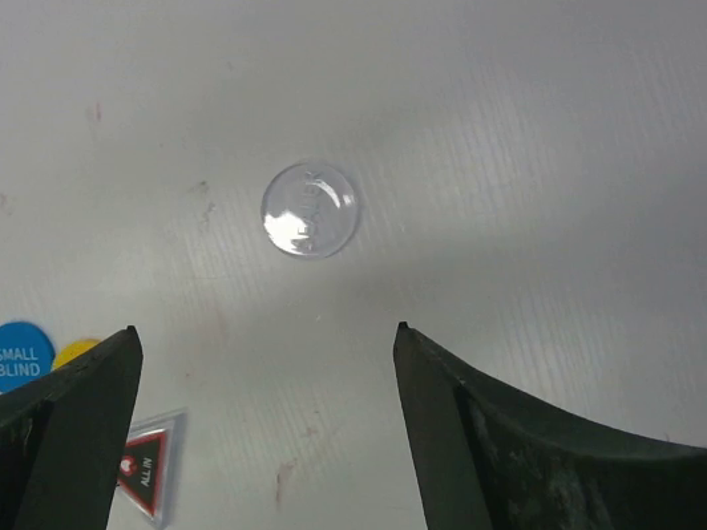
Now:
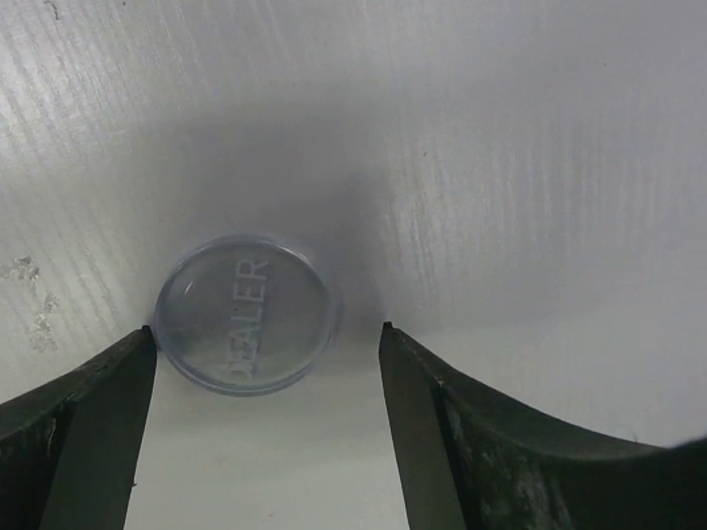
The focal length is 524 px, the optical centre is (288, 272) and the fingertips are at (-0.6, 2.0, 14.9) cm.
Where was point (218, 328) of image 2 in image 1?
[293, 212]
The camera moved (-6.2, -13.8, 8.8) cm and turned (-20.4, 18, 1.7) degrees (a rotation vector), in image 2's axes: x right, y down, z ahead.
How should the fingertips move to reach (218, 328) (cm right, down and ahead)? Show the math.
Match in image 1: (293, 212)
Lens distortion: small
Without the rotation = (293, 212) rotated by (20.4, -18, -1.7) degrees = (106, -2)
Parallax in y = -2 - 328 = -330 px
Pixels from centre = -2 - 272 = -274 px
Depth = (focal length · move down - pixels from centre · move ahead) / parallax = (524 · (-13.8) - (-274) · 8.8) / (-330) = (-7231.2 - (-2411.2)) / (-330) = -4820 / (-330) = 14.6 cm
Right of the camera = (x - centre x) · depth / focal length = (218 - 288) · 14.6 / 524 = -2.0 cm
Down from the camera = (y - centre y) · depth / focal length = (328 - 272) · 14.6 / 524 = 1.6 cm
Offset = (right, down, depth) - fingertips = (-2.0, 1.6, 14.6) - (-0.6, 2.0, 14.9) = (-1.4, -0.4, -0.3) cm
Between the fingers? yes
